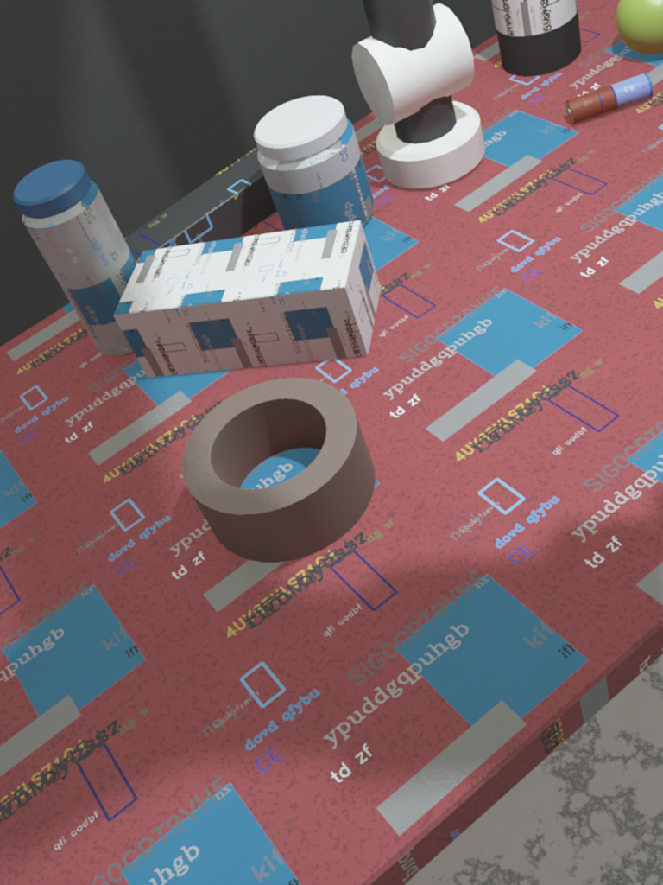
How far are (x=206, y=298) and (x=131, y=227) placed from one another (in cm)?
53.9

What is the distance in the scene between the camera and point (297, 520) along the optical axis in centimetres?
57.7

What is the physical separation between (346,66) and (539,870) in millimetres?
1047

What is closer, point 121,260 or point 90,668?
point 90,668

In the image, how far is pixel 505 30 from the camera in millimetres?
905

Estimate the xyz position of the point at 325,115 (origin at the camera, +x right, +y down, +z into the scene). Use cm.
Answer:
(-0.4, -25.9, 77.3)

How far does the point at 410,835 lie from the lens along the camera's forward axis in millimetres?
466

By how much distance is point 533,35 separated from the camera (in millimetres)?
893

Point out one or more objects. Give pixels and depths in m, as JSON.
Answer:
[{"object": "battery", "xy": [609, 98], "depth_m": 0.830}, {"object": "jar", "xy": [79, 245], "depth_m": 0.714}]

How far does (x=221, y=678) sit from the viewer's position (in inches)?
21.89

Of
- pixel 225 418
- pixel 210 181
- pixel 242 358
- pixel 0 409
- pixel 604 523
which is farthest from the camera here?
pixel 210 181

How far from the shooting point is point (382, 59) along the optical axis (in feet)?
2.512

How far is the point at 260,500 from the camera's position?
57.5 cm

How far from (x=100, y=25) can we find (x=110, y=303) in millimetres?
466

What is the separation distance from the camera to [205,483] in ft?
1.962

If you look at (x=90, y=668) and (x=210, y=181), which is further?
(x=210, y=181)

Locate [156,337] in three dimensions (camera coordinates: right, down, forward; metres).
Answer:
(-0.131, -0.079, 0.732)

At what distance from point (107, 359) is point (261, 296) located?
0.178 m
